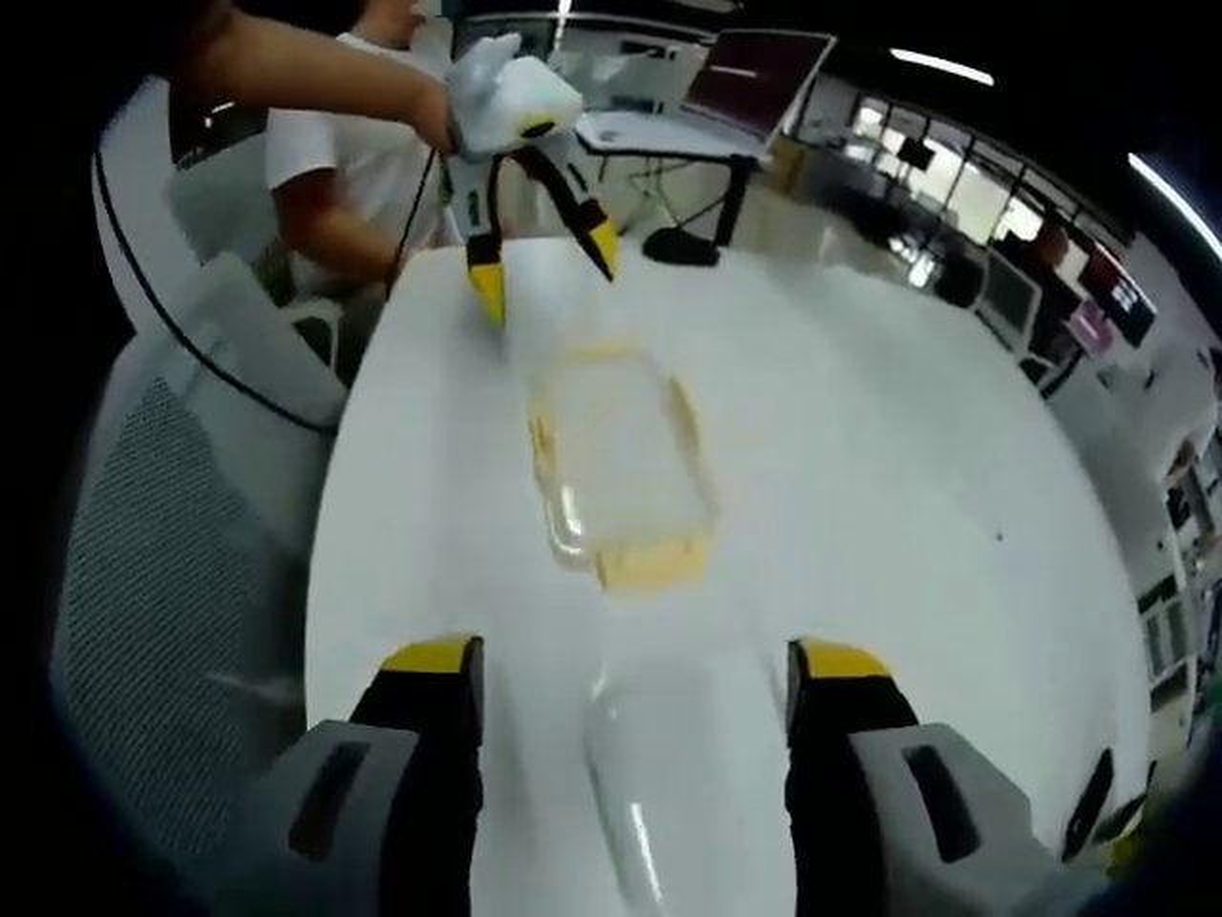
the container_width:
11.3 cm
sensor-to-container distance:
26.6 cm
